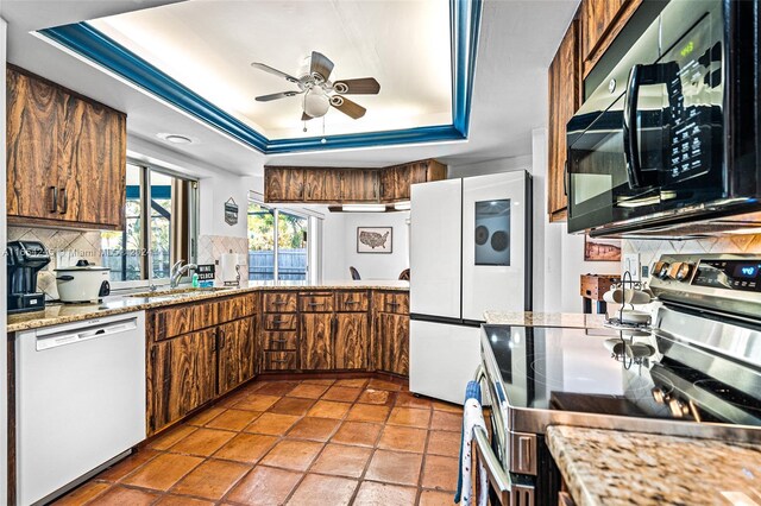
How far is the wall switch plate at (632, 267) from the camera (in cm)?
165.3
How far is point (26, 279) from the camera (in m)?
1.998
